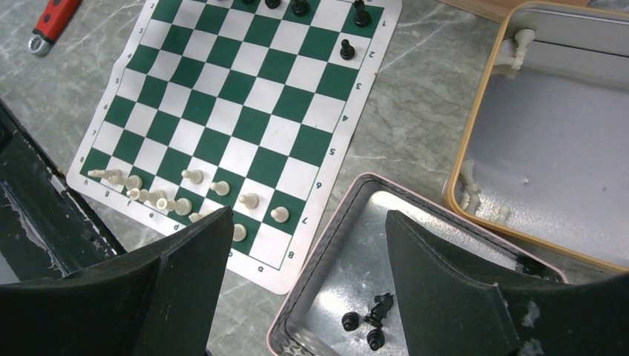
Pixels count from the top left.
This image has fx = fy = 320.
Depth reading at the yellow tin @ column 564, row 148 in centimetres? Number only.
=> 27.8
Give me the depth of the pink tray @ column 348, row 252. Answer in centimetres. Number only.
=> 30.6
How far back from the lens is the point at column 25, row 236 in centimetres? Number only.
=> 40.6
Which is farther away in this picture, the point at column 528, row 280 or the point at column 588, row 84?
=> point at column 588, row 84
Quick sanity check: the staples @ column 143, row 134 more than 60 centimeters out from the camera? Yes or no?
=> Not in this picture
